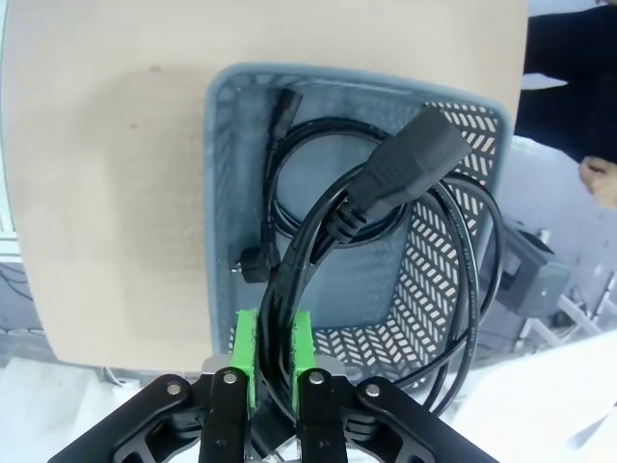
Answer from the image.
Q: Need the closer of the surface at (517,157) and the surface at (66,137) to the camera.
a: the surface at (66,137) b: the surface at (517,157)
A: a
Q: how far away is the surface at (12,203) from the camera in this shot
a: 298 millimeters b: 136 millimeters c: 202 millimeters d: 92 millimeters
A: a
Q: depth of the surface at (308,405)
a: 90 millimeters b: 131 millimeters c: 190 millimeters
A: a
Q: In this picture, how far from the camera is the surface at (579,258)?
a: 4316 millimeters b: 6888 millimeters c: 1694 millimeters d: 2704 millimeters
A: c
Q: How much depth separates the surface at (373,194) from the surface at (217,45)?
a: 261 millimeters b: 170 millimeters c: 72 millimeters d: 111 millimeters
A: b
Q: What's the distance between the surface at (517,157) and the surface at (579,258)?
a: 9797 millimeters b: 4501 millimeters c: 950 millimeters d: 2068 millimeters
A: c
